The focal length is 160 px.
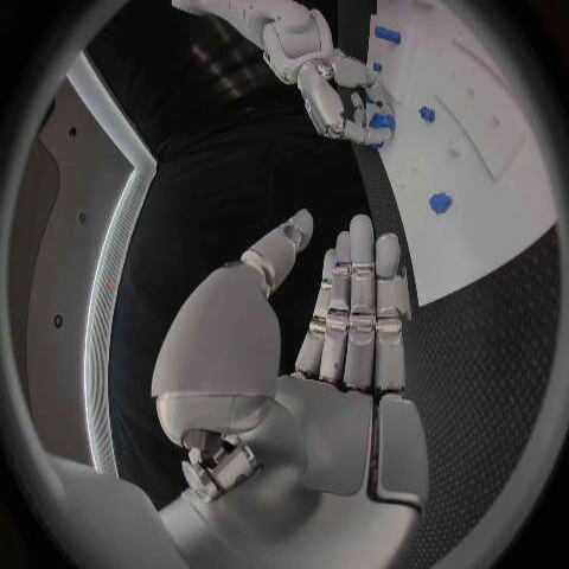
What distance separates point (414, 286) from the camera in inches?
8.14

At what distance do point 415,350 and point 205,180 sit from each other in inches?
55.86

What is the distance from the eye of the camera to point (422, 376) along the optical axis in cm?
17.9

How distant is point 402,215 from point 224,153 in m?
1.40

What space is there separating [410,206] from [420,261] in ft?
0.23

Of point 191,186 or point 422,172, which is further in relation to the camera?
point 191,186

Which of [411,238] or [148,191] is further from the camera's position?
[148,191]

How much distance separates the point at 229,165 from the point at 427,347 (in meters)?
1.36

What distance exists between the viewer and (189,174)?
45.84 inches

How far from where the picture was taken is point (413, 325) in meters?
0.21

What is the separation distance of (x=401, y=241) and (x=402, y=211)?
0.04 m

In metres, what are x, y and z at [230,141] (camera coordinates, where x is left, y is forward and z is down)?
(0.498, 1.171, -1.007)

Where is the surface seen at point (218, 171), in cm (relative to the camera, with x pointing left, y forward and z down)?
(52.9, 107.8, -70.3)

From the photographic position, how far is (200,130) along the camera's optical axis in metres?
1.22

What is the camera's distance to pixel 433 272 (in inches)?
6.37

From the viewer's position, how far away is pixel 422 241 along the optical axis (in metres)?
0.18

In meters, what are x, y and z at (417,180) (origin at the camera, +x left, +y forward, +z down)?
(-0.186, 0.169, -0.119)

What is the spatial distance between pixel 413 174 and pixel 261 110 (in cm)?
156.4

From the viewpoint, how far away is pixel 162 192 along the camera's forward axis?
1.19 m

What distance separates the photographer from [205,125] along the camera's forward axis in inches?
46.74

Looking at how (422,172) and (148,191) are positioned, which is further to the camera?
(148,191)
